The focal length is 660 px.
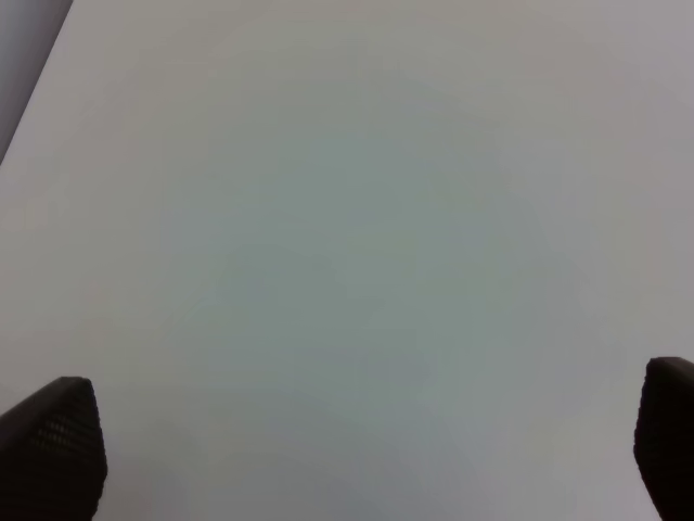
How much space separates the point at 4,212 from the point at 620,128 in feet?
1.404

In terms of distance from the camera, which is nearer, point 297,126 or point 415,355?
point 415,355

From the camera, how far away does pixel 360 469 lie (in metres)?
0.352

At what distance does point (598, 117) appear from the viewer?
0.481m

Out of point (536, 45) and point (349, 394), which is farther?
point (536, 45)

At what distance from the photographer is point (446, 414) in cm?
36.8

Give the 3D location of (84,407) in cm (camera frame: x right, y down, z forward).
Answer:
(-4.5, 2.5, 11.3)

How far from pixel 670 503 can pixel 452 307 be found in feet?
0.957

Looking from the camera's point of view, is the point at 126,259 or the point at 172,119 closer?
the point at 126,259

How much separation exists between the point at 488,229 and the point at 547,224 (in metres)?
0.039

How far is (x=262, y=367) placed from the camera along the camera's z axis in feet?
1.258

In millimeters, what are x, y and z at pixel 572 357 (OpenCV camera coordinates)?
(128, 55, 384)

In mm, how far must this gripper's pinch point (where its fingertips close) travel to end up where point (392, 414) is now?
255

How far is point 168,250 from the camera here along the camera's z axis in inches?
16.81

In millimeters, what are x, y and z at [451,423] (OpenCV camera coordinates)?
(56, 89, 365)

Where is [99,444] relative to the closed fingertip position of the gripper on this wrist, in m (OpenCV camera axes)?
(-0.049, 0.005, 0.000)

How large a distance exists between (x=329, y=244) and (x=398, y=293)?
0.186 feet

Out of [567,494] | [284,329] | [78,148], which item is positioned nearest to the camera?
[567,494]

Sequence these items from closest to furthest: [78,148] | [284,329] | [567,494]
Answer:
[567,494] → [284,329] → [78,148]

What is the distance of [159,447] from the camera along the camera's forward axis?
36.0 centimetres

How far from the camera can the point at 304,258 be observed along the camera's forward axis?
42.2 cm

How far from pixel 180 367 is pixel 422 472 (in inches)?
5.86

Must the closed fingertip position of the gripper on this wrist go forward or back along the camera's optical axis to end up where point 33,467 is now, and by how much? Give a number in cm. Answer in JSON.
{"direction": "back", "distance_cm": 2.4}

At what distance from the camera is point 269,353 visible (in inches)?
15.28

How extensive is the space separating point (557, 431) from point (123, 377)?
245mm

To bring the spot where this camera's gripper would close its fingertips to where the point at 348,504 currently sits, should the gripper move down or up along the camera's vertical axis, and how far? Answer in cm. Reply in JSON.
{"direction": "down", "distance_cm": 9.7}

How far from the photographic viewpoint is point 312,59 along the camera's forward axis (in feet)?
1.698
